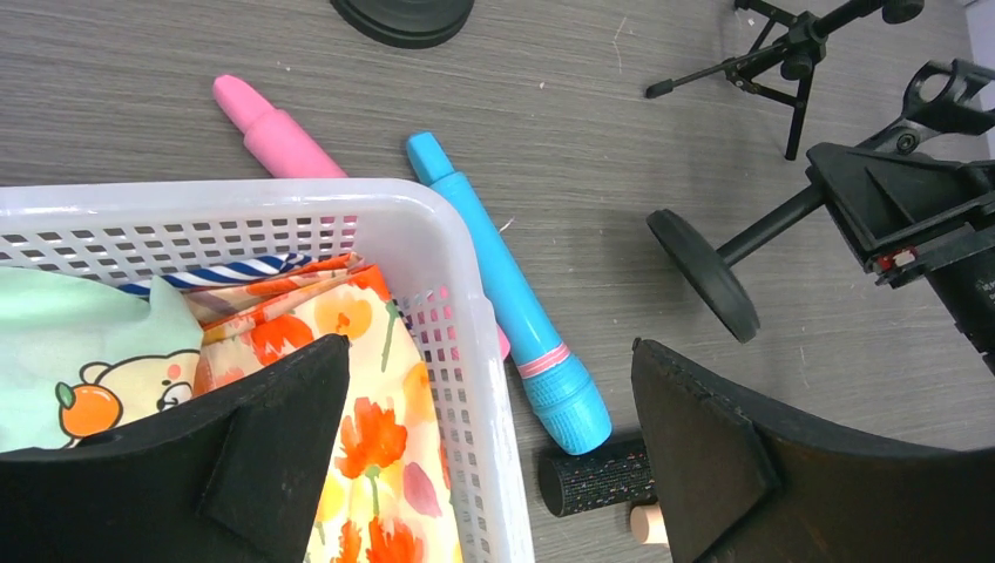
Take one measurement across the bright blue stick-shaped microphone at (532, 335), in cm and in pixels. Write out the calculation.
Physical size ≈ 22.8 cm
Endpoints: (433, 136), (590, 450)
Size in pixels = √((590 − 433)² + (450 − 136)²) = 351 px
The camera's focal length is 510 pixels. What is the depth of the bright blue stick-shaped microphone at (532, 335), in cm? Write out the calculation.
Depth = focal length × physical size / size in pixels = 510 × 22.8 / 351 = 33.1 cm
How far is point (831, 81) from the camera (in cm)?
53.2
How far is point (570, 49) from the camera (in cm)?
41.1
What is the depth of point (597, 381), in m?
0.379
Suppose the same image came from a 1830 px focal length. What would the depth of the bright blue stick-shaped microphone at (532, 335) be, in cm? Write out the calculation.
Depth = focal length × physical size / size in pixels = 1830 × 22.8 / 351 = 118.9 cm
